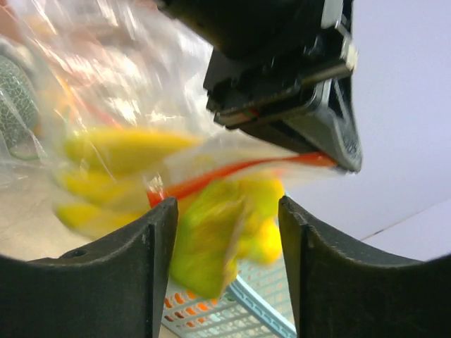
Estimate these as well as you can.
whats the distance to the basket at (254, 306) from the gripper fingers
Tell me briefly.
Roughly 184 millimeters.
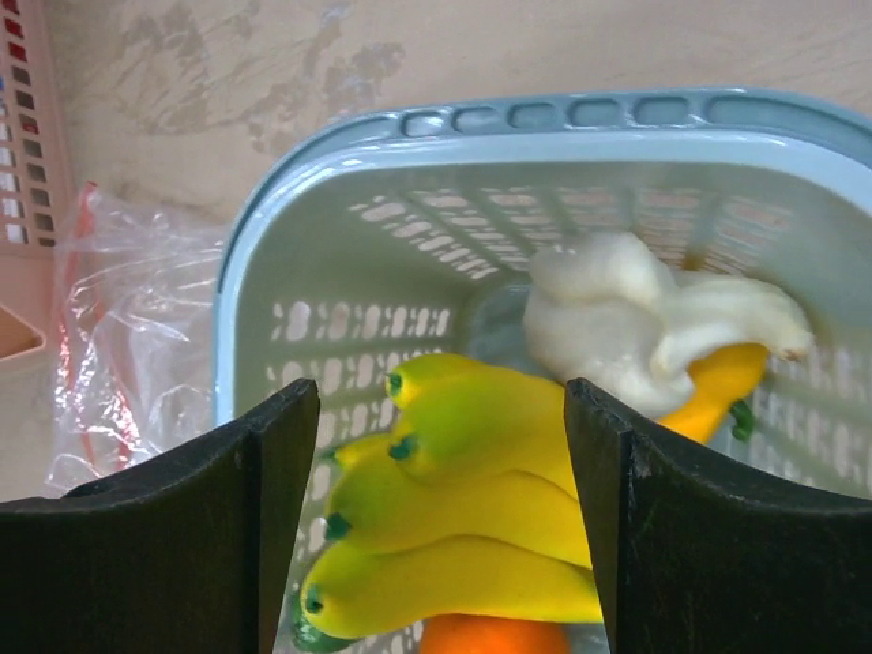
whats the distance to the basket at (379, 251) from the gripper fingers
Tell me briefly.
Roughly 78 millimeters.
